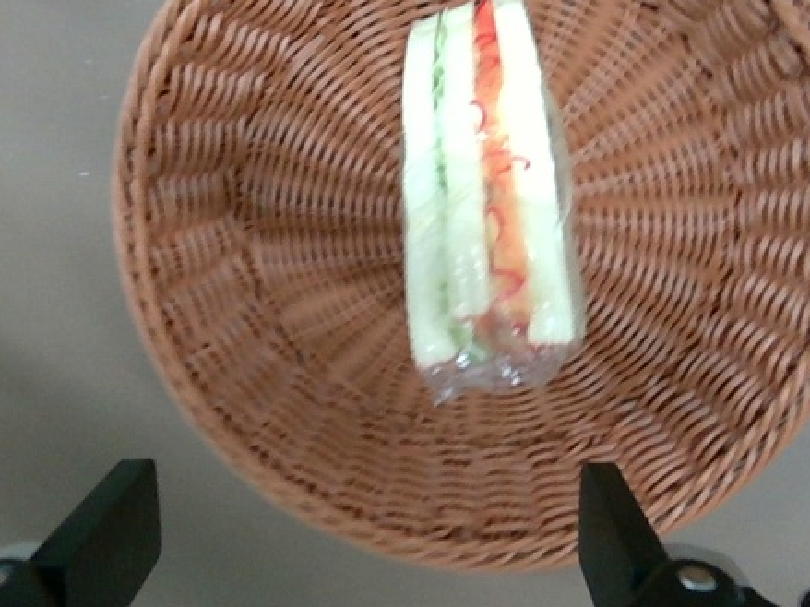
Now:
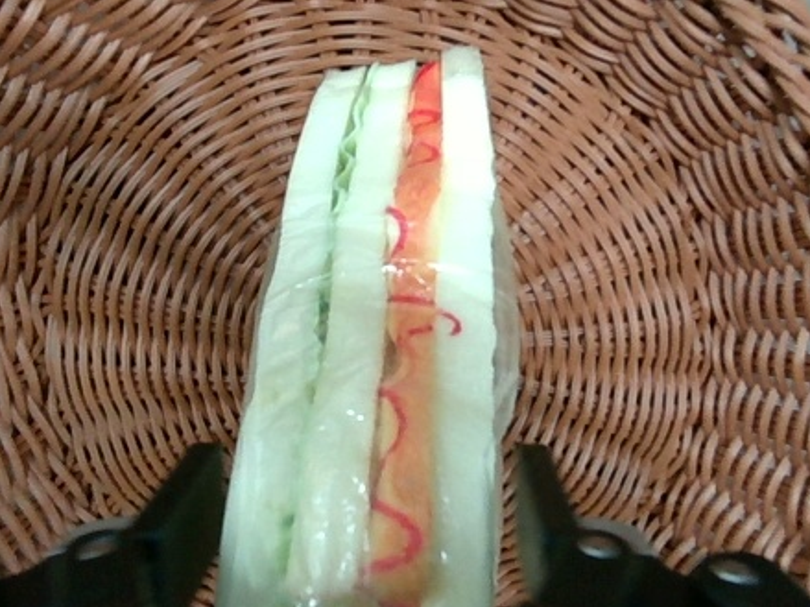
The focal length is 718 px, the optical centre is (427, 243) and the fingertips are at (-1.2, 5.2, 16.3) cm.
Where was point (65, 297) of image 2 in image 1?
[261, 220]
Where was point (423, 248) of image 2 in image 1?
[497, 120]
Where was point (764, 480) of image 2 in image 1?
[786, 260]
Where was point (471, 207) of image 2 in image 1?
[526, 89]
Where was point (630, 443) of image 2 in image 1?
[684, 255]
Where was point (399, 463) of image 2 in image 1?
[503, 244]
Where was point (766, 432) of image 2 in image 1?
[783, 225]
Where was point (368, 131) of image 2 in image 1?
[449, 56]
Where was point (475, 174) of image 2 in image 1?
[526, 69]
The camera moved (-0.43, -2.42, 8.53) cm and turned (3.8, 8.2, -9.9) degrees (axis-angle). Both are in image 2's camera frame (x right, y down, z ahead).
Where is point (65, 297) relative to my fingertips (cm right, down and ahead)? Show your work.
In image 1: (261, 220)
Lens distortion: small
Corrected for the turn = (261, 220) rotated by (-3.8, -8.2, 9.9) degrees = (152, 229)
Parallax in x = 152 - 65 = 87 px
Pixels from centre = 152 - 427 = -275 px
Depth = (focal length · move right - pixels from centre · move ahead) / parallax = (718 · (-0.43) - (-275) · 8.53) / 87 = (-308.74 - (-2345.75)) / 87 = 2037.01 / 87 = 23.4 cm
Right of the camera = (x - centre x) · depth / focal length = (65 - 427) · 23.4 / 718 = -11.8 cm
Down from the camera = (y - centre y) · depth / focal length = (297 - 243) · 23.4 / 718 = 1.8 cm
Offset = (right, down, depth) - fingertips = (-11.8, 1.8, 23.4) - (-1.2, 5.2, 16.3) = (-10.6, -3.4, 7.1) cm
Would closing now pinch that exact spot? no
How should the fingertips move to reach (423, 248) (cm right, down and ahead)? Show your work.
In image 1: (497, 120)
Lens distortion: small
Corrected for the turn = (497, 120) rotated by (-3.8, -8.2, 9.9) degrees = (410, 174)
Parallax in y = 174 - 248 = -74 px
Pixels from centre = 174 - 243 = -69 px
Depth = (focal length · move down - pixels from centre · move ahead) / parallax = (718 · (-2.42) - (-69) · 8.53) / (-74) = (-1737.56 - (-588.57)) / (-74) = -1148.99 / (-74) = 15.5 cm
Right of the camera = (x - centre x) · depth / focal length = (423 - 427) · 15.5 / 718 = -0.1 cm
Down from the camera = (y - centre y) · depth / focal length = (248 - 243) · 15.5 / 718 = 0.1 cm
Offset = (right, down, depth) - fingertips = (-0.1, 0.1, 15.5) - (-1.2, 5.2, 16.3) = (1.1, -5.1, -0.8) cm
Would closing now pinch that exact spot? no
